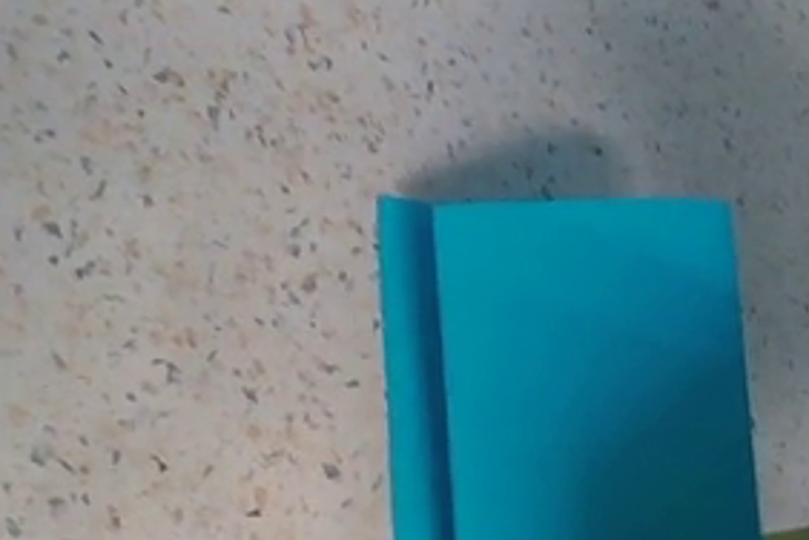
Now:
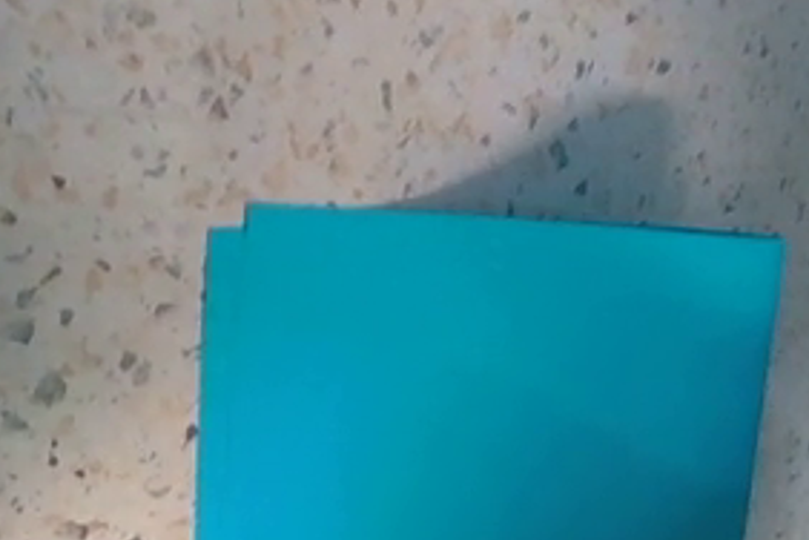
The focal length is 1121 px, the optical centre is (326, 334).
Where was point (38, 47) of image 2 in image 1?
[291, 108]
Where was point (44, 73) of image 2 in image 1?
[295, 120]
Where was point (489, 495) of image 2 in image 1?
[546, 364]
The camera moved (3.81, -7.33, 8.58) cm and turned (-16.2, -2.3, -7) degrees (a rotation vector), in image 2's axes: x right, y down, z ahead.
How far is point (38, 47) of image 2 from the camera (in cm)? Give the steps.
Same point in image 1: (291, 108)
Lens distortion: small
Corrected for the turn = (291, 108) rotated by (16.2, 2.3, 7) degrees = (386, -251)
Parallax in x = 386 - 38 = 348 px
Pixels from centre = 386 - 326 = 60 px
Depth = (focal length * move right - pixels from centre * move ahead) / parallax = (1121 * 3.81 - 60 * 8.58) / 348 = (4271.01 - 514.8) / 348 = 3756.21 / 348 = 10.8 cm
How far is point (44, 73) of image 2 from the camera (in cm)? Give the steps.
Same point in image 1: (295, 120)
Lens distortion: small
Corrected for the turn = (295, 120) rotated by (16.2, 2.3, 7) degrees = (389, -236)
Parallax in x = 389 - 44 = 345 px
Pixels from centre = 389 - 326 = 63 px
Depth = (focal length * move right - pixels from centre * move ahead) / parallax = (1121 * 3.81 - 63 * 8.58) / 345 = (4271.01 - 540.54) / 345 = 3730.47 / 345 = 10.8 cm
